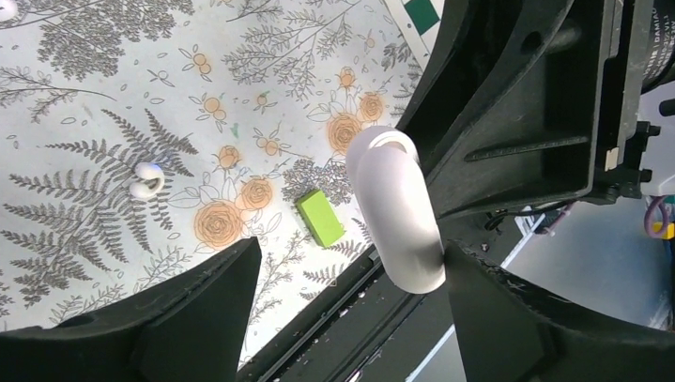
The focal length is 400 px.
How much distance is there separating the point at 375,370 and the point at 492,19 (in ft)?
1.20

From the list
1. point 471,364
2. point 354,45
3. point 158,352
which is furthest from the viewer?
point 354,45

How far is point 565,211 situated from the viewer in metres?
0.57

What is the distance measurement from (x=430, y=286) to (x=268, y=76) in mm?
269

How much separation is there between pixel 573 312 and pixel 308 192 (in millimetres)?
312

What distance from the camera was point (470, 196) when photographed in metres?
0.16

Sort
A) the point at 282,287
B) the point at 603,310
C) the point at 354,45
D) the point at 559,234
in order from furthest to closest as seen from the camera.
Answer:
1. the point at 603,310
2. the point at 559,234
3. the point at 354,45
4. the point at 282,287

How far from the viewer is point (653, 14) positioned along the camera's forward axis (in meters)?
0.15

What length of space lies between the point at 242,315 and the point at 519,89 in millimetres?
127

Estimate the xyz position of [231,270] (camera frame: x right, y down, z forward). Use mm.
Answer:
(-30, 23, 115)

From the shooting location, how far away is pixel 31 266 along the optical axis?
283 mm

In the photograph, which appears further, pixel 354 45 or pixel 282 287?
pixel 354 45

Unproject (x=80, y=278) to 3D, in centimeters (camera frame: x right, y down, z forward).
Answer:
(-18.5, 6.3, 29.6)

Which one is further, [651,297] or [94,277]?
[651,297]

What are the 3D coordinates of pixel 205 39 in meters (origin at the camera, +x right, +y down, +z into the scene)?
(-0.107, -0.122, 0.332)

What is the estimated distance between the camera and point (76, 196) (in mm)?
294

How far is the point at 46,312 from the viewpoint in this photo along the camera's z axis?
28.8 centimetres

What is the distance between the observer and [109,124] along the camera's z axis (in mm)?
302

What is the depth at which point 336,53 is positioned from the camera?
1.280 ft

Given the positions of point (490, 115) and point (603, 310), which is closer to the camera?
point (490, 115)

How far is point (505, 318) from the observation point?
0.09 m

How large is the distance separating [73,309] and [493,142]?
1.002 feet

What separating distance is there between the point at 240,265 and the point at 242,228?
0.765 ft
